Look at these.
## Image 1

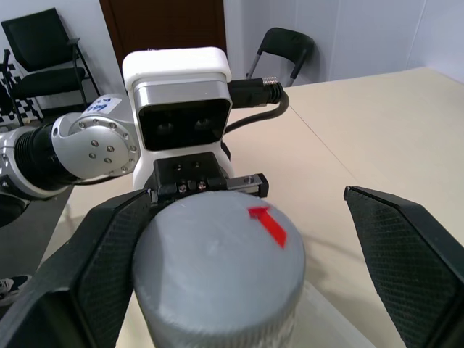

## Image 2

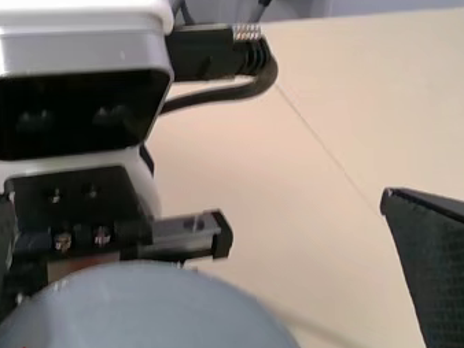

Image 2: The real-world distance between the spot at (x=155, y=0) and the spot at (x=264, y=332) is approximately 8 cm.
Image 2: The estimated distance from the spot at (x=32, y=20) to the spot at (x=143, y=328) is 7 cm.
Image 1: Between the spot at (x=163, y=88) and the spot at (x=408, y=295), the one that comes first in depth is the spot at (x=408, y=295).
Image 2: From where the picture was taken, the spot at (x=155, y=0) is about 12 cm away.
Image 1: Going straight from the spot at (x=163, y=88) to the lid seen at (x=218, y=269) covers 8 cm.
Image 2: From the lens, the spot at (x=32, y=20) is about 11 cm away.
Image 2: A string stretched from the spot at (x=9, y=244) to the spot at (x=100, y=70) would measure 5 cm.
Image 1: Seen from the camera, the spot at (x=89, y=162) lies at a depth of 23 cm.
